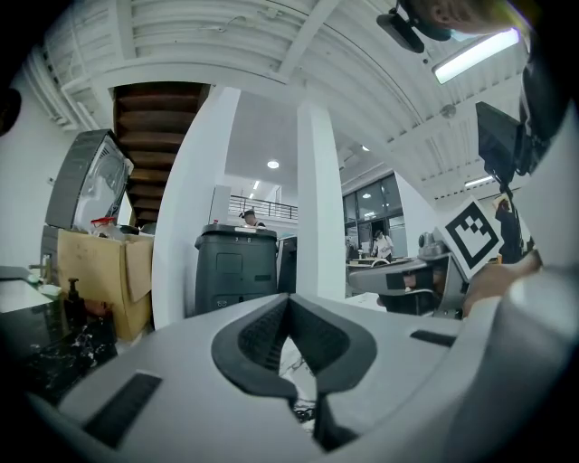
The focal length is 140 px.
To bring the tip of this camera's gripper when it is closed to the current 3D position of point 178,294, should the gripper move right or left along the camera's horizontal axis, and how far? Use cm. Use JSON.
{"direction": "left", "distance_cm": 71.7}

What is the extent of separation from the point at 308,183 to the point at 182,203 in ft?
2.647

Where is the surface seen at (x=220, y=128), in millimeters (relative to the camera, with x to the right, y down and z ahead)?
(-837, -1241, 1359)

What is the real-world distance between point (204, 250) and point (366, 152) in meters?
6.717

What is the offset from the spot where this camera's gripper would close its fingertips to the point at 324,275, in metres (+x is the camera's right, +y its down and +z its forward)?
(0.184, 0.193, 0.577)

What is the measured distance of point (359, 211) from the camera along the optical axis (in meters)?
6.768

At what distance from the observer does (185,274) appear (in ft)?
2.814

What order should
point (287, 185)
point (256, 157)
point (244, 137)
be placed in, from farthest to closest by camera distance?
point (287, 185)
point (256, 157)
point (244, 137)

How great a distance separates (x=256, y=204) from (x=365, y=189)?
572.3cm

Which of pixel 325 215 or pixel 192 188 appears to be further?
pixel 192 188

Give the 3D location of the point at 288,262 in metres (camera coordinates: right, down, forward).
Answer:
(0.001, 0.311, 1.231)

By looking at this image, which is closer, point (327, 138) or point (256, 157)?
point (327, 138)

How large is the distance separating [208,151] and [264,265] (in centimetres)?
120.0

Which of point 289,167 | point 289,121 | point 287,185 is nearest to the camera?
point 289,121

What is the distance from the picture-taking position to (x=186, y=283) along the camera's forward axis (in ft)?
2.903

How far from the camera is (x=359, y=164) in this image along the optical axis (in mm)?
5797

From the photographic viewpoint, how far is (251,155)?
511.9 cm

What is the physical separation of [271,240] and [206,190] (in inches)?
43.76

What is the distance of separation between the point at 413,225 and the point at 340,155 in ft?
13.519

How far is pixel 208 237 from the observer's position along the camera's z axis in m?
0.775

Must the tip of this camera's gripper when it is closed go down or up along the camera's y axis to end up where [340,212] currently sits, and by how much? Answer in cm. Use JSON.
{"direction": "up", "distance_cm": 15.4}

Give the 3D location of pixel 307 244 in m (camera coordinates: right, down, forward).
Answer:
(0.113, 0.093, 0.798)

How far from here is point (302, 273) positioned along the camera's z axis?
2.657ft

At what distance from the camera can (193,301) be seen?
1.031 meters

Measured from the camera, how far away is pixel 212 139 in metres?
1.130

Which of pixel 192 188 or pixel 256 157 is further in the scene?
pixel 256 157

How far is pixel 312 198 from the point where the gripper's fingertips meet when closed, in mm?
735
